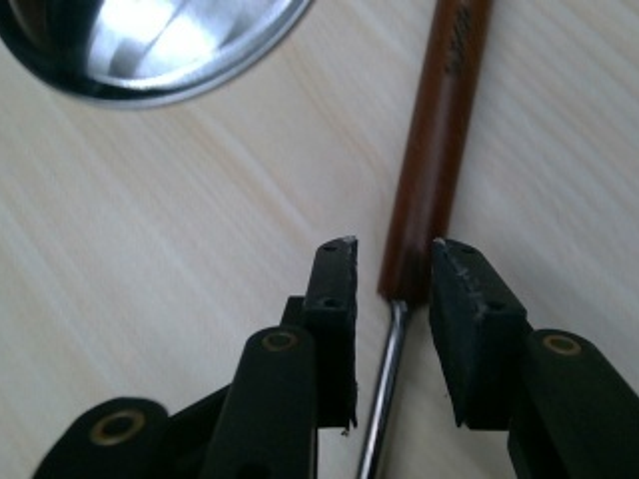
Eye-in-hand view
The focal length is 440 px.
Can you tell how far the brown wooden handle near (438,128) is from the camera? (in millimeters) 133mm
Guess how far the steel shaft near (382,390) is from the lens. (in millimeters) 136mm
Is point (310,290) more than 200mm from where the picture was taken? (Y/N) N
